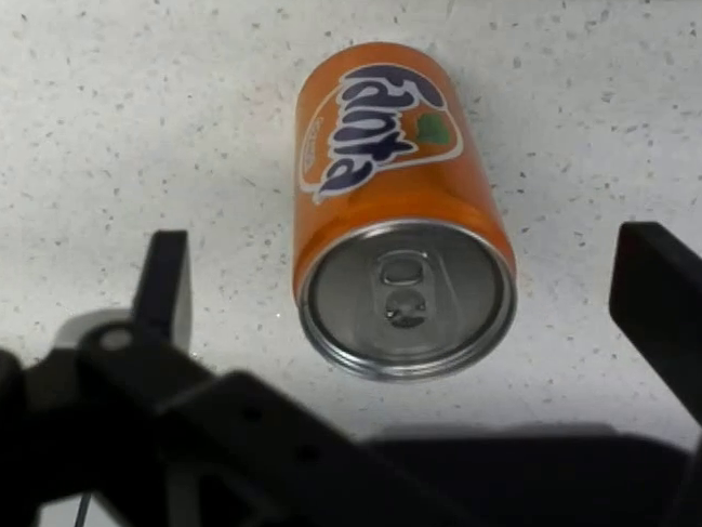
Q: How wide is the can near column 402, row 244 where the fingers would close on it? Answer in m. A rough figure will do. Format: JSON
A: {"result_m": 0.05}
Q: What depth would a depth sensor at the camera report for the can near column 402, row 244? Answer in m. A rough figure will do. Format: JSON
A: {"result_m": 0.19}
